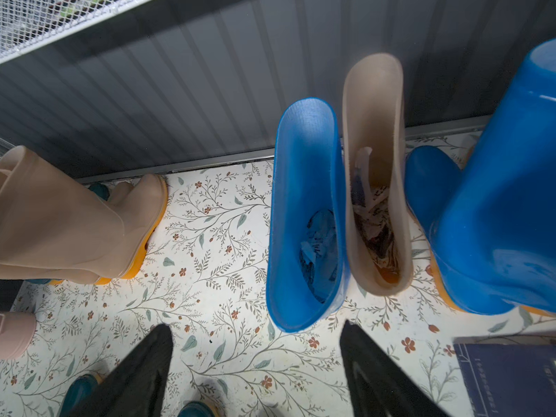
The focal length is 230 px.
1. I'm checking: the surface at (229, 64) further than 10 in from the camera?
yes
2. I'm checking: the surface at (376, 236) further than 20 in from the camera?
no
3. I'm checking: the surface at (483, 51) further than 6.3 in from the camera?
yes
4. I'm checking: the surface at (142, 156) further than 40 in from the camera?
no
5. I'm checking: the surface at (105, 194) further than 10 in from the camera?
yes
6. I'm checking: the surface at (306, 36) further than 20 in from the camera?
no
